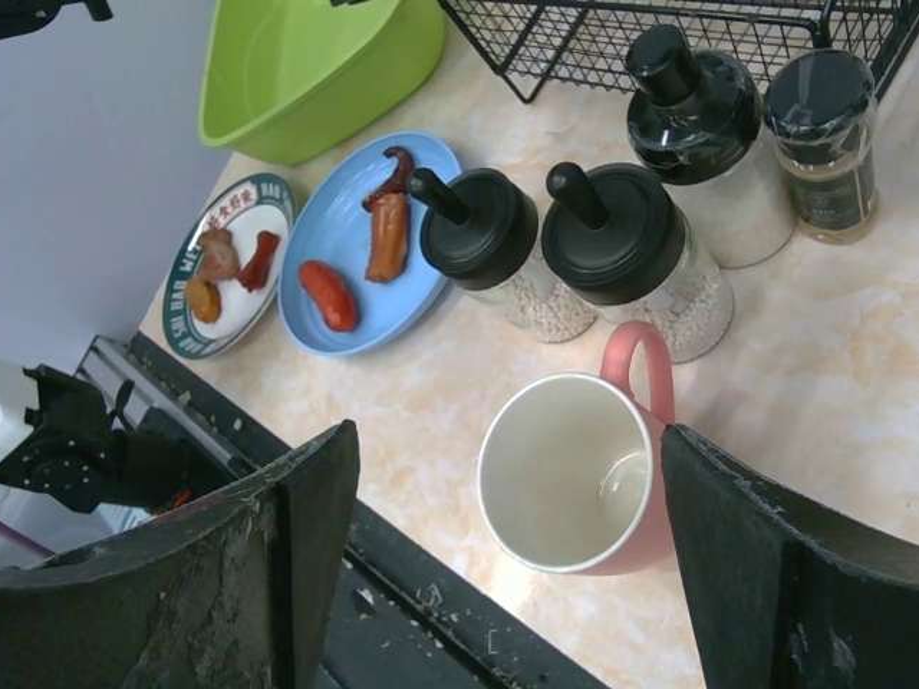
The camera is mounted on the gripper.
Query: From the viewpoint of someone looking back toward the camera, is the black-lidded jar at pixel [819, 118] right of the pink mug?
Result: no
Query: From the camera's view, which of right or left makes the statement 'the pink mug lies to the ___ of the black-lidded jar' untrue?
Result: right
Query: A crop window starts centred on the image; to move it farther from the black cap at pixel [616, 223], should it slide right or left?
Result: left
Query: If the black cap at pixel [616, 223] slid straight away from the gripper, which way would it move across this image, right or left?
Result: right
